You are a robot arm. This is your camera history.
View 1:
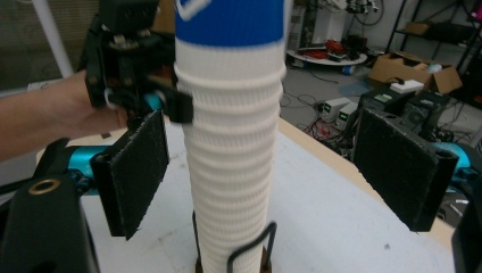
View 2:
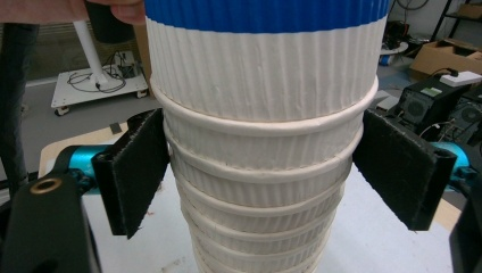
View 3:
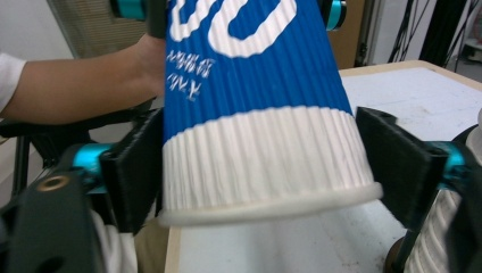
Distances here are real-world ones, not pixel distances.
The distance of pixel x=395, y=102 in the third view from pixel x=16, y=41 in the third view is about 244.2 centimetres.
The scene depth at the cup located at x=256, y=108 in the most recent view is 8.3 centimetres.
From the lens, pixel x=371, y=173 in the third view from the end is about 9.7 centimetres away.
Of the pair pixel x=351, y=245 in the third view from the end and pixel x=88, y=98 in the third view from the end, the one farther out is pixel x=351, y=245 in the third view from the end.
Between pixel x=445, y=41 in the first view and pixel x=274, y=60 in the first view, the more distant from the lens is pixel x=445, y=41 in the first view.
